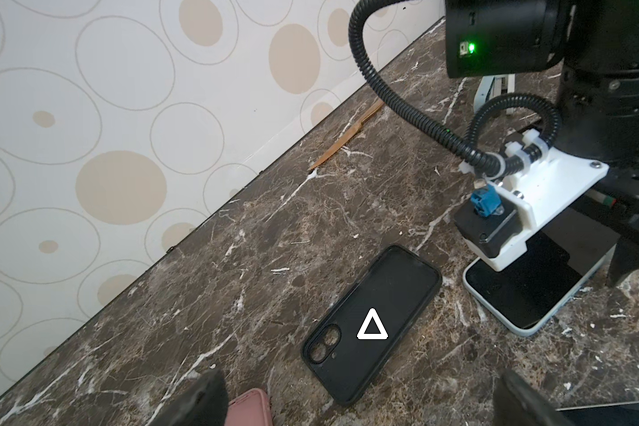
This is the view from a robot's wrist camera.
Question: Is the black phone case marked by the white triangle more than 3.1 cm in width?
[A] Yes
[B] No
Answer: [A]

